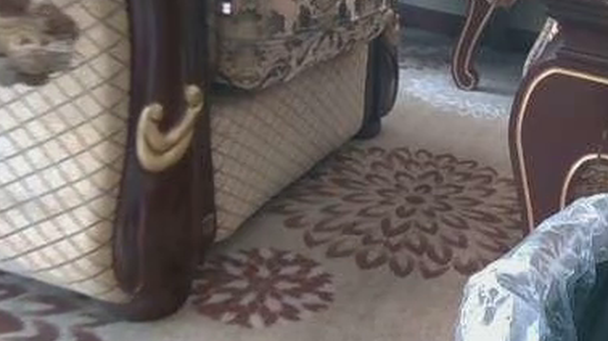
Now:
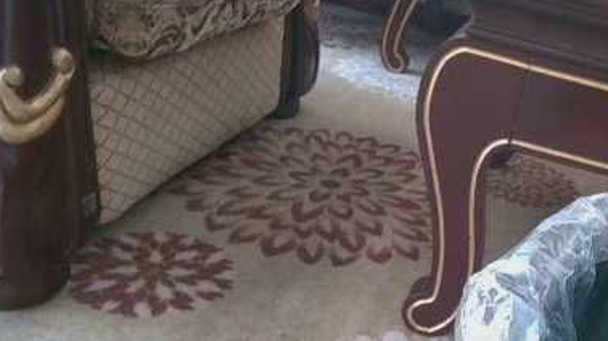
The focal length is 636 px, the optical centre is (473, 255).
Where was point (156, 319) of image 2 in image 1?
[269, 329]
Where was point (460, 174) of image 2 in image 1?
[551, 188]
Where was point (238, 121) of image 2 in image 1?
[329, 143]
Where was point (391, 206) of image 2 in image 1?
[473, 220]
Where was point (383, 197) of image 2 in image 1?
[465, 211]
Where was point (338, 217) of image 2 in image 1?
[425, 232]
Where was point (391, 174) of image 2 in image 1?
[471, 189]
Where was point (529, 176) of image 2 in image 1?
[604, 187]
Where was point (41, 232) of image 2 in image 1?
[171, 250]
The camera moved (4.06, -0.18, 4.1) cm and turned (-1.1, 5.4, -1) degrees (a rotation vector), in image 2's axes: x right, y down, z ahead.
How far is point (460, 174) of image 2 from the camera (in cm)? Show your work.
Same point in image 1: (551, 188)
Lens distortion: small
Corrected for the turn = (551, 188) rotated by (1.1, -5.4, 1) degrees = (492, 177)
Shift in x = 492 − 460 = 32 px
Pixels from centre = 492 − 473 = 19 px
Depth = (focal length × move right − pixels from centre × move ahead) ÷ shift = (636 × 4.06 − 19 × 4.1) ÷ 32 = (2582.16 − 77.9) ÷ 32 = 2504.26 ÷ 32 = 78.3 cm
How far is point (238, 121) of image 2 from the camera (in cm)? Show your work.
Same point in image 1: (329, 143)
Lens distortion: small
Corrected for the turn = (329, 143) rotated by (1.1, -5.4, 1) degrees = (266, 124)
Shift in x = 266 − 238 = 28 px
Pixels from centre = 266 − 473 = -207 px
Depth = (focal length × move right − pixels from centre × move ahead) ÷ shift = (636 × 4.06 − (-207) × 4.1) ÷ 28 = (2582.16 − (-848.7)) ÷ 28 = 3430.86 ÷ 28 = 122.5 cm
